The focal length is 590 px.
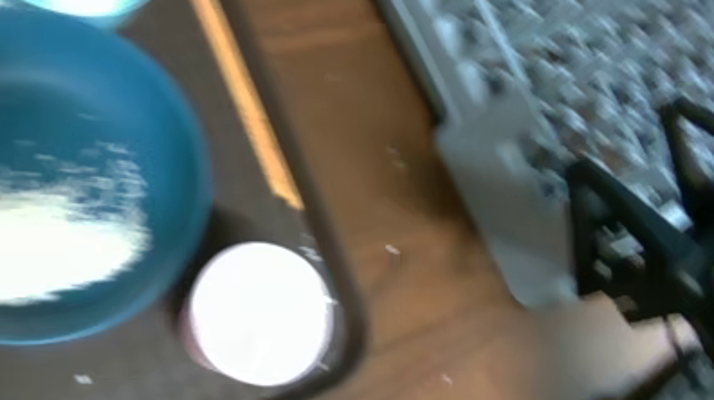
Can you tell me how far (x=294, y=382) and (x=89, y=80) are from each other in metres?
0.246

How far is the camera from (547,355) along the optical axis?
0.515 metres

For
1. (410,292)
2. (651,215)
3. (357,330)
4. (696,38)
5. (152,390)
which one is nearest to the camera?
(651,215)

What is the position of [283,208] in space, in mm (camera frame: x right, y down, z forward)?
(-55, 6, 430)

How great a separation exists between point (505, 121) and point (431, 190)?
8.2 cm

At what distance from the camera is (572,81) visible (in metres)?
0.575

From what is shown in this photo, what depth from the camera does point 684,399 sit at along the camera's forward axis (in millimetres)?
540

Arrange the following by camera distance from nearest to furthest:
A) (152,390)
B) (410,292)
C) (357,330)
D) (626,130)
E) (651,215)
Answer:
(651,215) → (152,390) → (357,330) → (410,292) → (626,130)

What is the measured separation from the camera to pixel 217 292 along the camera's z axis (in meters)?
0.305

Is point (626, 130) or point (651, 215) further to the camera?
point (626, 130)

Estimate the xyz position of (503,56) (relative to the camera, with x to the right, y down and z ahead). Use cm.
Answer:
(10.5, -10.4, 45.3)

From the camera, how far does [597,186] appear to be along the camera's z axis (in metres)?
0.334

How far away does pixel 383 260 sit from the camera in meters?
0.464

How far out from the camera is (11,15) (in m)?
0.327

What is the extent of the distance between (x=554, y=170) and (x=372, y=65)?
0.175 metres

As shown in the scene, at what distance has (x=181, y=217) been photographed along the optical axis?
359mm

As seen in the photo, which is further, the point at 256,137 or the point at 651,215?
the point at 256,137

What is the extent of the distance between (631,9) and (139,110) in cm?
52.1

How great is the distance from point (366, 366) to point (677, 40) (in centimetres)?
48.9

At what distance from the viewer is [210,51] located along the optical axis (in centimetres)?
44.0

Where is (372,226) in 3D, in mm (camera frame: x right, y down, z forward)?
(10, 21, 469)

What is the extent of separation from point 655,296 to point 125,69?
1.103ft

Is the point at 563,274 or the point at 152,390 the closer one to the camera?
the point at 152,390
